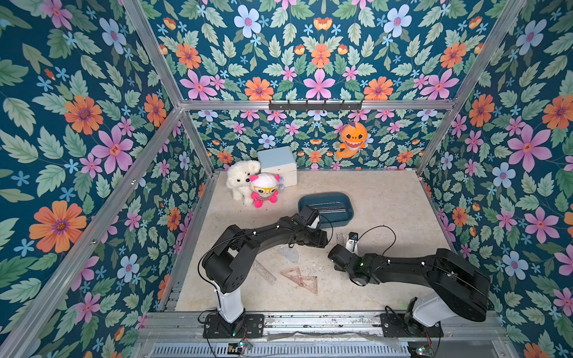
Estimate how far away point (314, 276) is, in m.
0.86
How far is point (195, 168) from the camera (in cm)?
113.1
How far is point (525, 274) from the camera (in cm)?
68.5
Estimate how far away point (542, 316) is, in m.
0.63
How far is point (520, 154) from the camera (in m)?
0.69
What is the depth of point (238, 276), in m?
0.49
